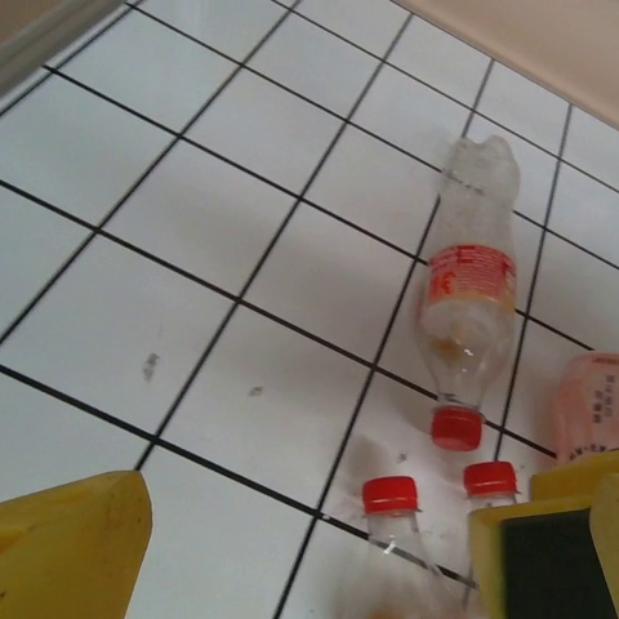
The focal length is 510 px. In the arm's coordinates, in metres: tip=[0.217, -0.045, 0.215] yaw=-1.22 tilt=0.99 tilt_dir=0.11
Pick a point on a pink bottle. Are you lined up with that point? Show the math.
Pink bottle: pixel (608, 402)
Where the gripper would land if lowered vertically: (232, 551)
Error right in the image: about 0.210 m
Error up in the image: about 0.084 m
Image right, in the arm's axes = (cos(yaw), sin(yaw)) = (cos(-1.22), sin(-1.22)) = (0.344, -0.939)
Image up, in the arm's axes = (-sin(yaw), cos(yaw)) = (0.939, 0.344)
Move = error right * image right + error up * image up = 0.210 * (0.344, -0.939) + 0.084 * (0.939, 0.344) = (0.151, -0.168) m
New position = tip + move = (0.217, -0.045) + (0.151, -0.168) = (0.368, -0.213) m
Length of the move = sqrt(0.151^2 + (-0.168)^2) = 0.226 m
Lined up (within 0.02 m)? 0.226 >= 0.02, so no
